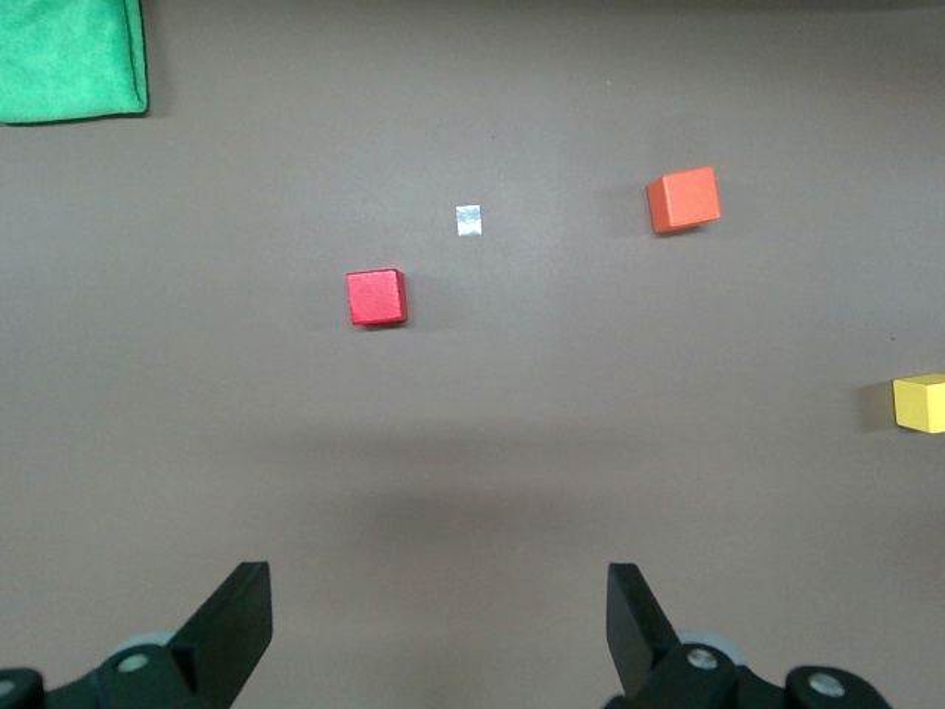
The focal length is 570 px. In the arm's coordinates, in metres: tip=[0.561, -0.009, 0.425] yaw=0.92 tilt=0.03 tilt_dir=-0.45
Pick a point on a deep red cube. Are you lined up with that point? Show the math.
Deep red cube: pixel (377, 296)
Where the gripper would land: (465, 373)
Error right in the image ≈ -0.081 m
Error up in the image ≈ 0.082 m
Image right, in the arm's axes = (cos(yaw), sin(yaw)) = (cos(0.92), sin(0.92)) = (0.606, 0.796)
Image up, in the arm's axes = (-sin(yaw), cos(yaw)) = (-0.796, 0.606)
Move = error right · image right + error up · image up = -0.081 · (0.606, 0.796) + 0.082 · (-0.796, 0.606) = (-0.114, -0.015) m
Target = tip + move = (0.561, -0.009) + (-0.114, -0.015) = (0.447, -0.024) m
Length of the move = √((-0.114)² + (-0.015)²) = 0.115 m
Lined up (within 0.02 m)? 0.115 ≥ 0.02, so no
